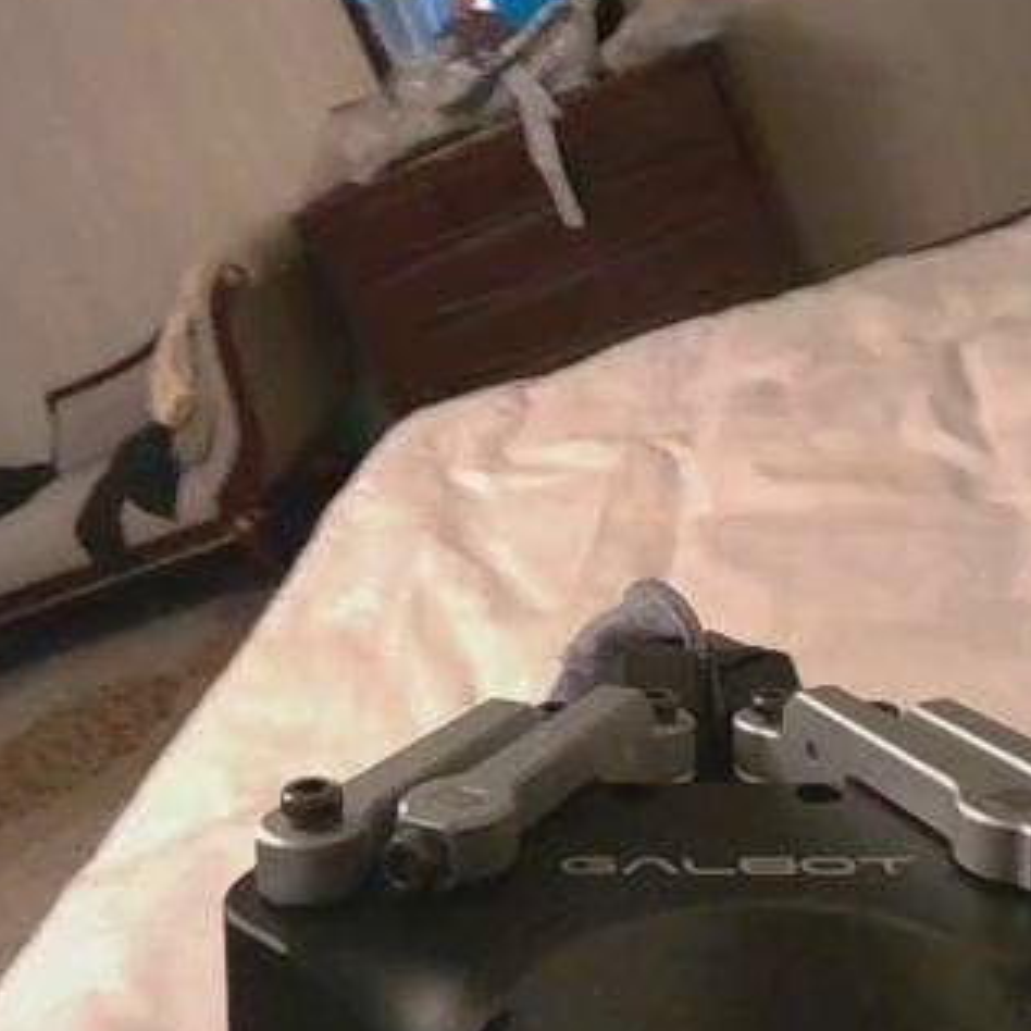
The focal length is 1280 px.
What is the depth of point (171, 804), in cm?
101.9
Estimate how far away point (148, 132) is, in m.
3.775
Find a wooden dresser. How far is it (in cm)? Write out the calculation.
Location: (445, 256)
Endpoints: (350, 322), (756, 159)
Span in pixels = sqrt((756 - 350)^2 + (322 - 159)^2) = 437 px
Physical span ≈ 113.2 cm
Distance from the camera = focal length * physical span / span in pixels = 1280 * 113.2 / 437 = 331.6 cm
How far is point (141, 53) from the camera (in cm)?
369.9
